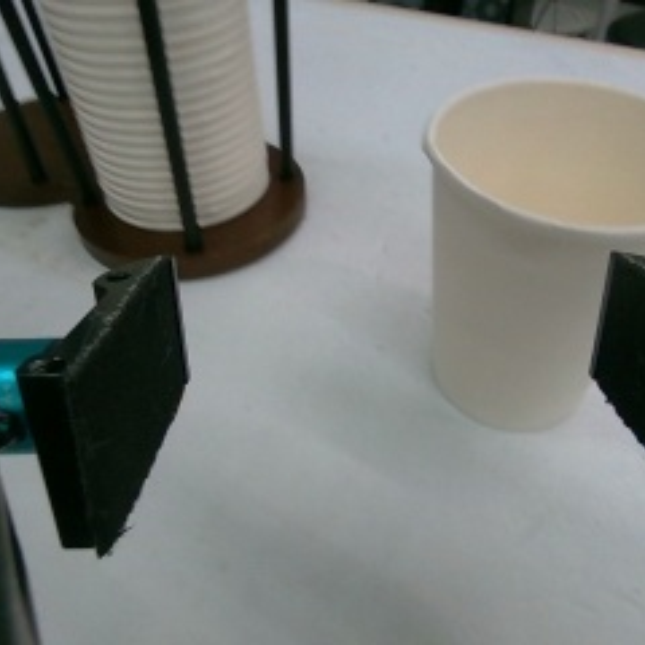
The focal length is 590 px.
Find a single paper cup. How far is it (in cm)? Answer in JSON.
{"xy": [560, 243], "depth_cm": 12.4}
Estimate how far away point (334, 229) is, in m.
0.27
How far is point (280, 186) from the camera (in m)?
0.27
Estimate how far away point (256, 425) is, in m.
0.19
